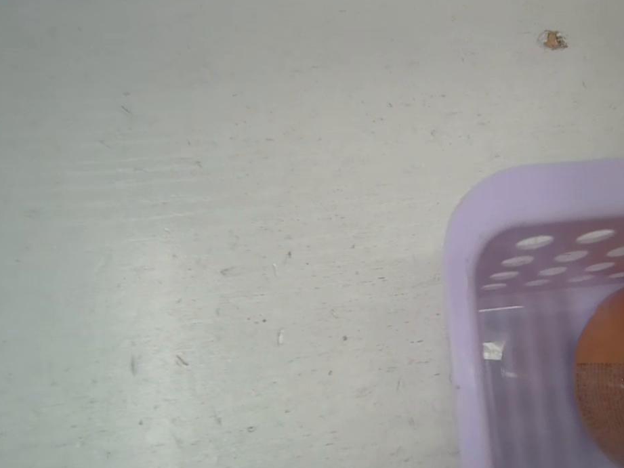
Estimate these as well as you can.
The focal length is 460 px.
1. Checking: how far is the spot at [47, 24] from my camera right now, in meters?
Its depth is about 0.21m.
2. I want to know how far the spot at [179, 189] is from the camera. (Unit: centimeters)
The depth is 19cm.
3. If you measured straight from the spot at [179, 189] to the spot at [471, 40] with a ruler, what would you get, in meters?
About 0.13m.
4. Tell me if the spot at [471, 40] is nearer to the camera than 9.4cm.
no
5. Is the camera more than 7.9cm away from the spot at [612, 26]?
yes
